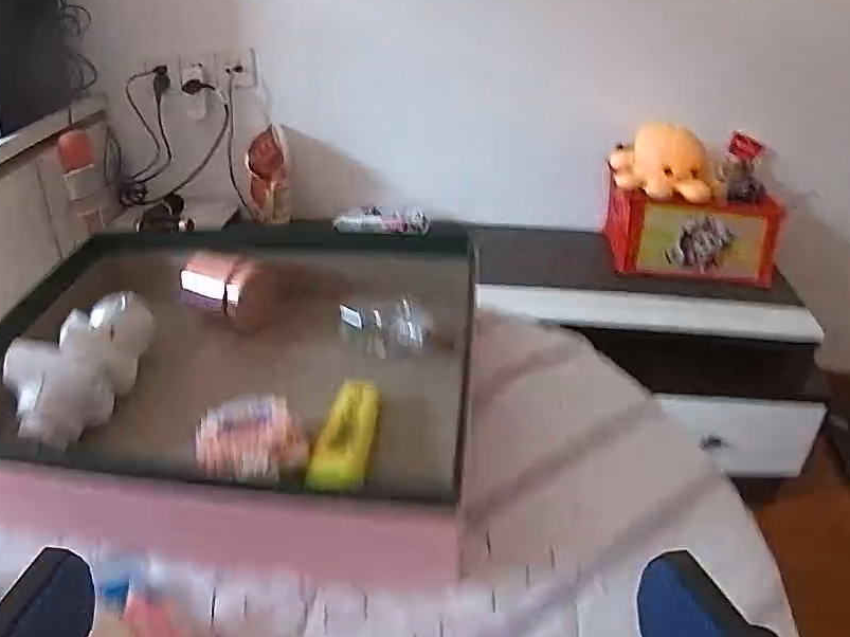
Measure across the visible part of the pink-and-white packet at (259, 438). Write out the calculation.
Physical size ≈ 5.5 cm
Edge pixels: (194, 438), (307, 438)
Size in pixels = 307 - 194 = 113 px
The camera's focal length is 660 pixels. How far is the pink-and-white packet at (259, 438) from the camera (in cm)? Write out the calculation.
Distance from the camera = focal length × physical size / size in pixels = 660 × 5.5 / 113 = 32.1 cm
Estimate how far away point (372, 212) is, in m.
1.344
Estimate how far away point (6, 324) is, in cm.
35.6
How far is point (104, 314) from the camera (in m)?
0.362
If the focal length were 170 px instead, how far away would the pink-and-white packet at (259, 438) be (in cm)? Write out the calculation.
Distance from the camera = focal length × physical size / size in pixels = 170 × 5.5 / 113 = 8.3 cm
